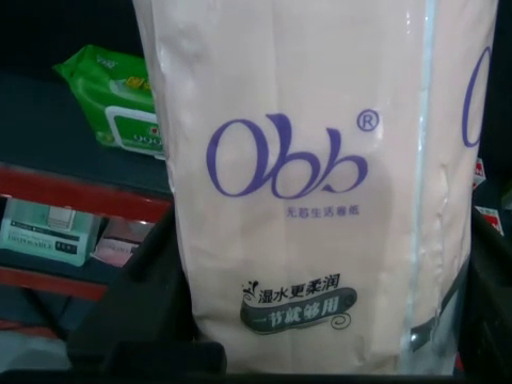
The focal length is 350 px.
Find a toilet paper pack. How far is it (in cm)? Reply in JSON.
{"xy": [321, 94], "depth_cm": 6.5}
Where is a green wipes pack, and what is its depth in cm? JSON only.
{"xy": [105, 74], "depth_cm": 35.3}
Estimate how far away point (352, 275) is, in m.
0.078
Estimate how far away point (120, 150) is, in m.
0.429
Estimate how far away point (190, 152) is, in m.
0.071
